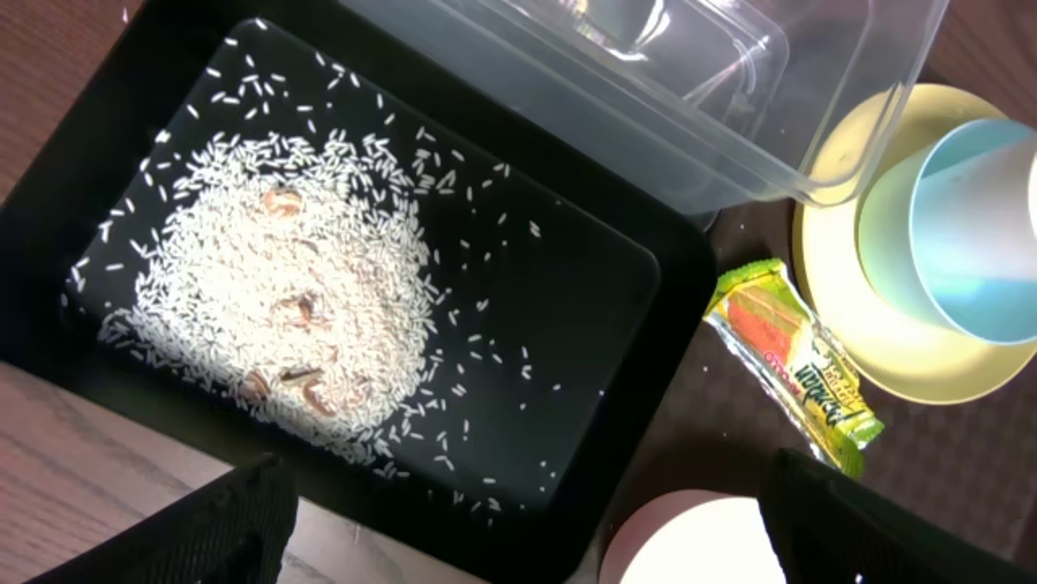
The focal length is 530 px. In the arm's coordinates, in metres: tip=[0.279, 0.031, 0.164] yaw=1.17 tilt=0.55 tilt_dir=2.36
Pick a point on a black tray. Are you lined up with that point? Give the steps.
Black tray: at (550, 339)
Going straight down, the gripper lands at: (443, 376)
Gap right in the picture ≈ 0.055 m
Gap up in the picture ≈ 0.019 m
Picture right, in the arm's axes = (cos(yaw), sin(yaw)) = (cos(1.17), sin(1.17)) = (0.390, 0.921)
Picture up, in the arm's axes = (-sin(yaw), cos(yaw)) = (-0.921, 0.390)
Move = gap right × picture right + gap up × picture up = 0.055 × (0.390, 0.921) + 0.019 × (-0.921, 0.390) = (0.004, 0.058) m
Goal = tip + move = (0.279, 0.031) + (0.004, 0.058) = (0.283, 0.089) m
Distance to move = √(0.004² + 0.058²) = 0.058 m
Lined up (within 0.02 m)? 0.058 ≥ 0.02, so no
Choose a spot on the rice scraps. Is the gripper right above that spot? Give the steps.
Rice scraps: at (276, 325)
Going straight down, the gripper lands at: (443, 376)
Gap right in the picture ≈ -0.079 m
Gap up in the picture ≈ 0.025 m
Picture right, in the arm's axes = (cos(yaw), sin(yaw)) = (cos(1.17), sin(1.17)) = (0.390, 0.921)
Picture up, in the arm's axes = (-sin(yaw), cos(yaw)) = (-0.921, 0.390)
Move = gap right × picture right + gap up × picture up = -0.079 × (0.390, 0.921) + 0.025 × (-0.921, 0.390) = (-0.054, -0.063) m
Goal = tip + move = (0.279, 0.031) + (-0.054, -0.063) = (0.225, -0.032) m
Distance to move = √((-0.054)² + (-0.063)²) = 0.083 m
Lined up (within 0.02 m)? 0.083 ≥ 0.02, so no
